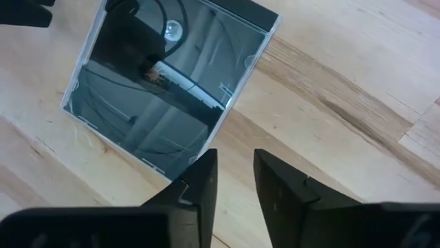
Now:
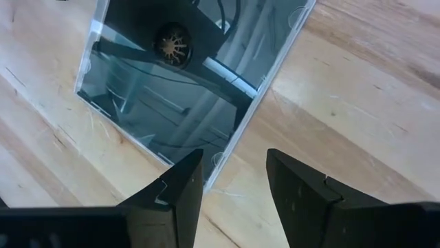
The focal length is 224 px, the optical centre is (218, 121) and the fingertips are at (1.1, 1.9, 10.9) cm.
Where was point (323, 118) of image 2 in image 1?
[268, 129]
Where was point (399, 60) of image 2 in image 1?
[312, 93]
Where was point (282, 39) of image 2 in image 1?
[240, 74]
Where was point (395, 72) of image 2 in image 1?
[310, 100]
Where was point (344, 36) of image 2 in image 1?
[280, 74]
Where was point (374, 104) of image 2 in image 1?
[299, 120]
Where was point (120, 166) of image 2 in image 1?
[103, 172]
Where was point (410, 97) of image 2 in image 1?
[319, 116]
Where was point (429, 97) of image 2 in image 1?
[329, 116]
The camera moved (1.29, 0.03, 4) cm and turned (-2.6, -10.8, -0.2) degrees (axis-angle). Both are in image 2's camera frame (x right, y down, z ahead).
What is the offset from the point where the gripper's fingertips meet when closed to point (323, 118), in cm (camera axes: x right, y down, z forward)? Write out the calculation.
Match in image 1: (268, 129)
Lens distortion: small
Corrected for the turn = (268, 129) rotated by (2.6, 10.8, 0.2) degrees = (315, 119)
Disparity in x = 315 - 323 = -8 px, too small to triangulate
Depth by eye ~ 11.0 cm
Right of the camera = (x - centre x) * depth / focal length = (323 - 218) * 11.0 / 224 = 5.2 cm
Down from the camera = (y - centre y) * depth / focal length = (118 - 121) * 11.0 / 224 = -0.1 cm
Offset = (right, down, depth) - fingertips = (5.2, -0.1, 11.0) - (1.1, 1.9, 10.9) = (4.1, -2.0, 0.1) cm
Would closing now pinch that exact spot? no
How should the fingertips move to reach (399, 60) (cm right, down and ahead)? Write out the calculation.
Match in image 1: (312, 93)
Lens distortion: small
Corrected for the turn = (312, 93) rotated by (2.6, 10.8, 0.2) degrees = (368, 79)
Disparity in x = 368 - 399 = -31 px
Pixels from centre = 368 - 218 = 150 px
Depth = (focal length * move right - pixels from centre * move ahead) / disparity = (224 * 1.29 - 150 * 4) / (-31) = (288.96 - 600) / (-31) = -311.04 / (-31) = 10.0 cm
Right of the camera = (x - centre x) * depth / focal length = (399 - 218) * 10.0 / 224 = 8.1 cm
Down from the camera = (y - centre y) * depth / focal length = (60 - 121) * 10.0 / 224 = -2.7 cm
Offset = (right, down, depth) - fingertips = (8.1, -2.7, 10.0) - (1.1, 1.9, 10.9) = (7.0, -4.6, -0.9) cm
Would closing now pinch that exact spot? no
